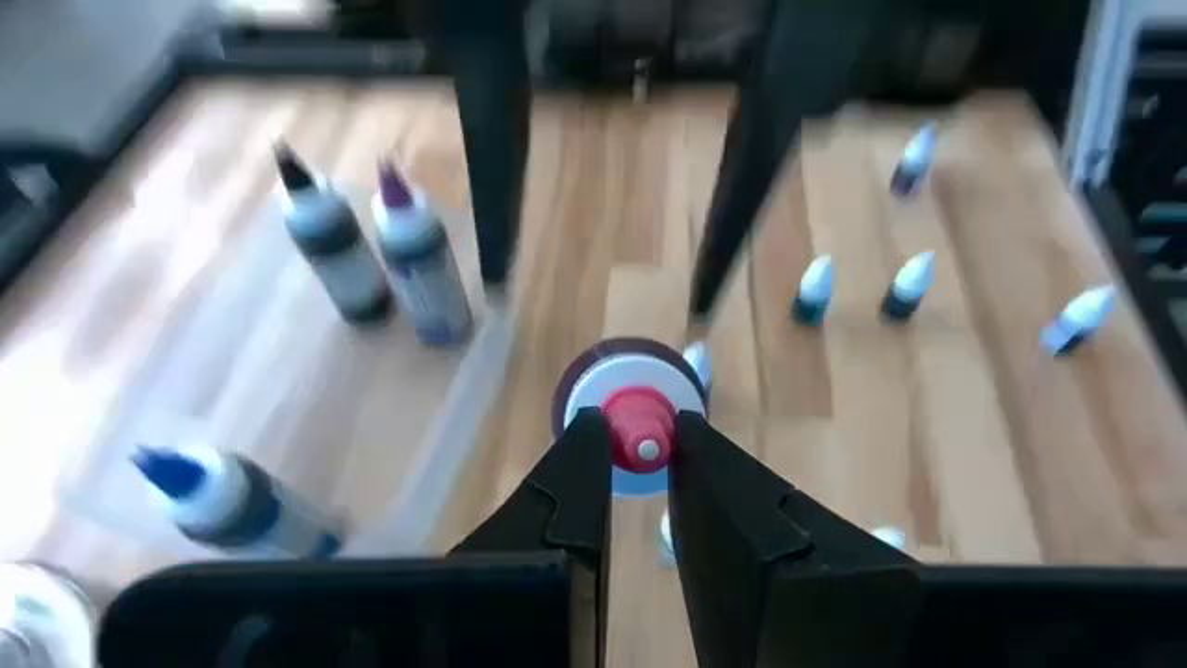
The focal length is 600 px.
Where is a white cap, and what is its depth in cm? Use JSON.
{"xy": [913, 279], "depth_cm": 34.3}
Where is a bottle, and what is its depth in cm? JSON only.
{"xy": [236, 511], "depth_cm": 22.7}
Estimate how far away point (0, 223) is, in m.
0.439
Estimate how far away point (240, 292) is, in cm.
41.1
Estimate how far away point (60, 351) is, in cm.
38.7
